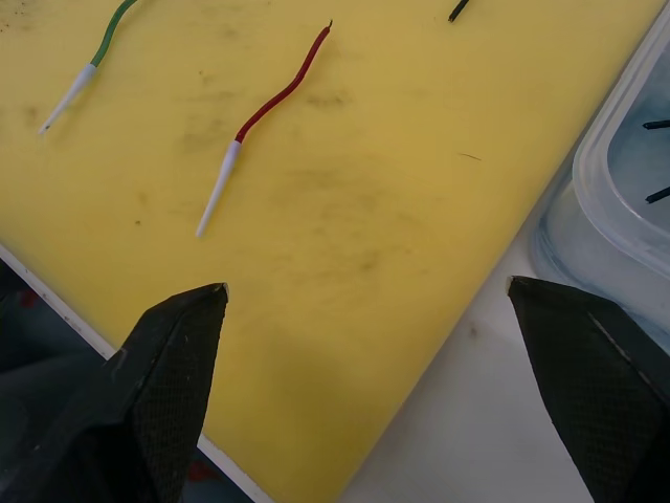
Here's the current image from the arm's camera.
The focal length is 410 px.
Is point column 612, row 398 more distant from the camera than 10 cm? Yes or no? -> No
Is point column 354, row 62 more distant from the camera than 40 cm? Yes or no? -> No
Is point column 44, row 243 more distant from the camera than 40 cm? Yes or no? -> No
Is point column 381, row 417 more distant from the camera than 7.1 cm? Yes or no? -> Yes
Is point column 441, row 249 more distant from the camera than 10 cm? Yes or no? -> Yes
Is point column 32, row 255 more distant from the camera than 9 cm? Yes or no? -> Yes
